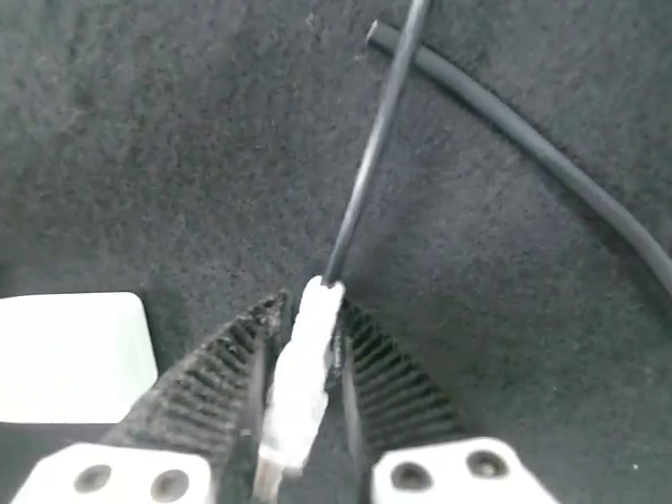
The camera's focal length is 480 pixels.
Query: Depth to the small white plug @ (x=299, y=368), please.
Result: approximately 4.4 inches
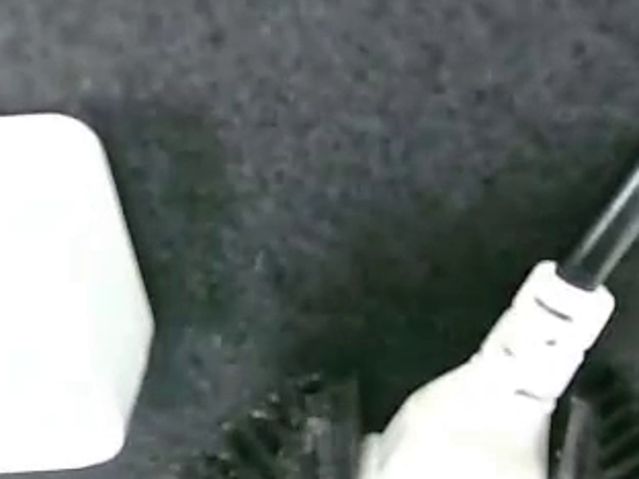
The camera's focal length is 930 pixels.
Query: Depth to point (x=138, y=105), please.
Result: approximately 3.3 inches
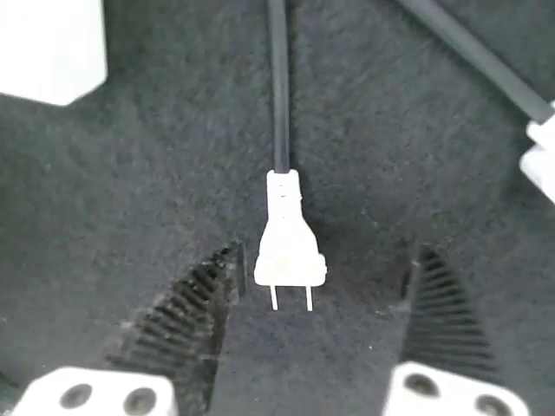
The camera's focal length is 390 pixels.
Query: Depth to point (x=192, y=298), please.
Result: approximately 4.0 inches
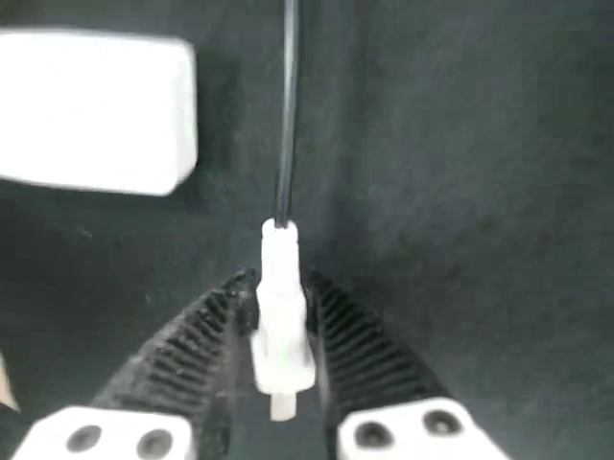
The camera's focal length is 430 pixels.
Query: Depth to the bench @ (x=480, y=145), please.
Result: approximately 4.4 inches
